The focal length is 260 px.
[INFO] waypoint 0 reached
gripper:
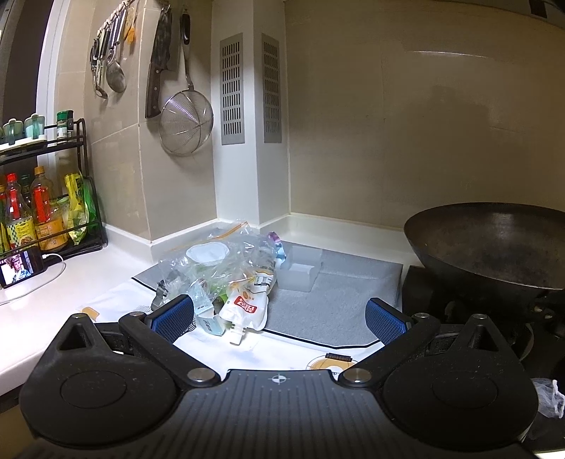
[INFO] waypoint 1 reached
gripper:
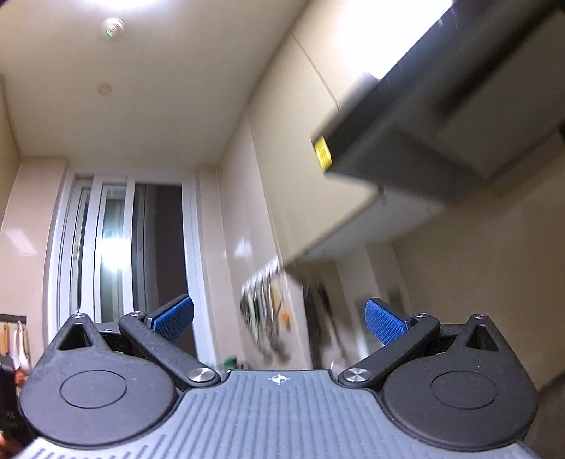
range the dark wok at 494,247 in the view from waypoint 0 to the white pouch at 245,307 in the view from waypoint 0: 17.8 inches
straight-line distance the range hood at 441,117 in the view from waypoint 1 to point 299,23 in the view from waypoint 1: 28.4 inches
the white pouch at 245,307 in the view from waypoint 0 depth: 14.0 inches
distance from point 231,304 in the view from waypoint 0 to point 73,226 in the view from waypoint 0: 25.3 inches
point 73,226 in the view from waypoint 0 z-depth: 24.8 inches
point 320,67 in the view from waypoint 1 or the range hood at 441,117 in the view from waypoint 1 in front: The range hood at 441,117 in the view from waypoint 1
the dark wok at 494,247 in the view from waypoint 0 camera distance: 14.6 inches
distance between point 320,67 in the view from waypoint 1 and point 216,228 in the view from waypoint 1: 36.1 inches
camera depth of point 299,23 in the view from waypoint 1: 28.8 inches
